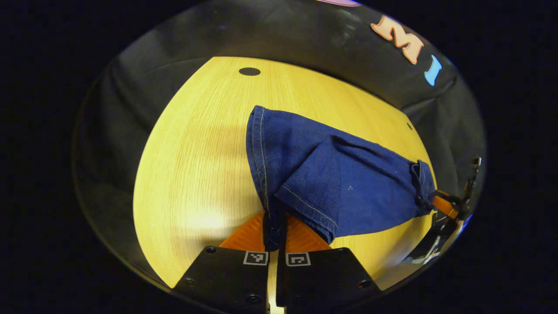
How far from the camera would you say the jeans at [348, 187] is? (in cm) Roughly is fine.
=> 18cm
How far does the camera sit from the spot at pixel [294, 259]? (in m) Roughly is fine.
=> 0.06m
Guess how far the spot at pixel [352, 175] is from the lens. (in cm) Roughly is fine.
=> 19cm
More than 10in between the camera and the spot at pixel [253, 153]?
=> no
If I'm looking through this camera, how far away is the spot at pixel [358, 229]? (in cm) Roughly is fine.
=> 15cm
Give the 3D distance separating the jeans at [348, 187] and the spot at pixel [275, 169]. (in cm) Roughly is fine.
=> 11cm
